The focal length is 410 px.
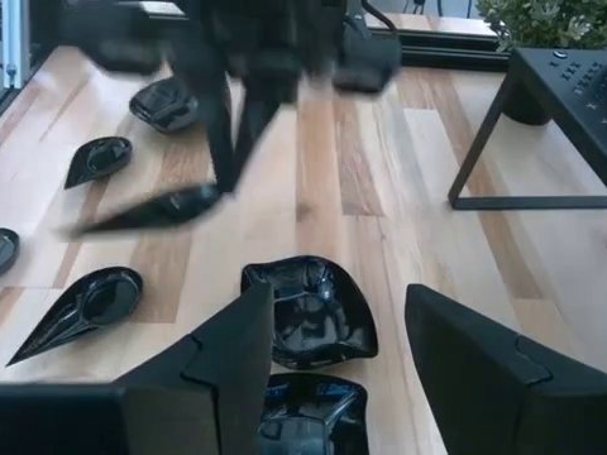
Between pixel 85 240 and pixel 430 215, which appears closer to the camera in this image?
pixel 85 240

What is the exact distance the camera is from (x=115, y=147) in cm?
41.2

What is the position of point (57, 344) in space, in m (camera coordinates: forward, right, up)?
(0.266, -0.161, -0.076)

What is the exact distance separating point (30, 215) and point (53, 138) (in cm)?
11.1

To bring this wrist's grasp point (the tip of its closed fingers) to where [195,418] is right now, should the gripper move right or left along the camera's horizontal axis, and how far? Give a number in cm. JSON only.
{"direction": "left", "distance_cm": 2.4}

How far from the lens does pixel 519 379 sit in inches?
2.37

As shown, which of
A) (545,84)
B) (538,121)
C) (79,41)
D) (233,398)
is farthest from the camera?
(538,121)

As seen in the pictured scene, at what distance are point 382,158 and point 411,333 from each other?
14.19 inches

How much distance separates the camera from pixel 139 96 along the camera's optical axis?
0.45 metres

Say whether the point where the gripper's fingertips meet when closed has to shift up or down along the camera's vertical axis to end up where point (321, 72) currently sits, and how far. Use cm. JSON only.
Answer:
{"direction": "up", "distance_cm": 11.0}

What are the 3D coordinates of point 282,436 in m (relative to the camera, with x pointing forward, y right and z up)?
(0.232, -0.012, -0.119)

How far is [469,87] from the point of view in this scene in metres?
0.56

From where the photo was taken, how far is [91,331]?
291 millimetres

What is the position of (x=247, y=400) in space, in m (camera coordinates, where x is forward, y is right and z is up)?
(0.078, -0.011, -0.033)

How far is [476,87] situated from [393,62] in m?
0.39

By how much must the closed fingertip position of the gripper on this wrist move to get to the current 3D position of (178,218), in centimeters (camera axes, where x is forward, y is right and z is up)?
(13.1, -8.3, 2.5)

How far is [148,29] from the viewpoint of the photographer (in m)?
0.23

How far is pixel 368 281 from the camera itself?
1.106ft

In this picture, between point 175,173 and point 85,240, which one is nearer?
point 85,240

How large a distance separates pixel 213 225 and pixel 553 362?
32.3cm

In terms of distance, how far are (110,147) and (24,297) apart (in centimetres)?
17.1

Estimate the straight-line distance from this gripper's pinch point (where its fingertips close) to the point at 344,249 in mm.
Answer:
249

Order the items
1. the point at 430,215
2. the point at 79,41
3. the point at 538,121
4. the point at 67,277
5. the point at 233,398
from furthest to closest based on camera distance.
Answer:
the point at 538,121
the point at 430,215
the point at 67,277
the point at 79,41
the point at 233,398

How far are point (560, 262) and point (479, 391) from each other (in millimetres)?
355

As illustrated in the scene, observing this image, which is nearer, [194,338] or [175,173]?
[194,338]

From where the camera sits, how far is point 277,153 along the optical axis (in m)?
0.44

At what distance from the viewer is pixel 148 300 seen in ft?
1.02
